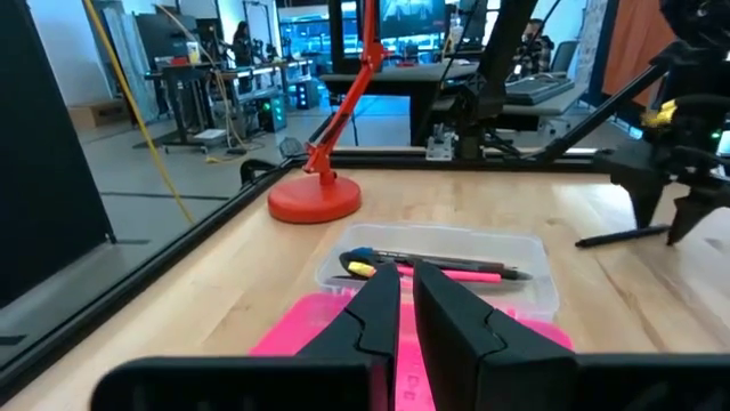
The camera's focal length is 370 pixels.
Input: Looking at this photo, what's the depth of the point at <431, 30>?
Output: 146.9 centimeters
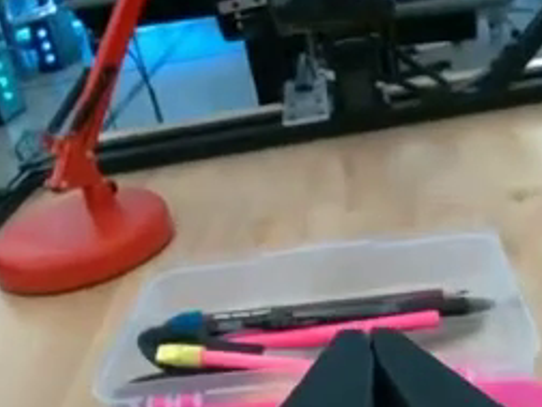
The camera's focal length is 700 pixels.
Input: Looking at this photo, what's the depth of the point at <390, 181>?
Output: 61.0 centimeters
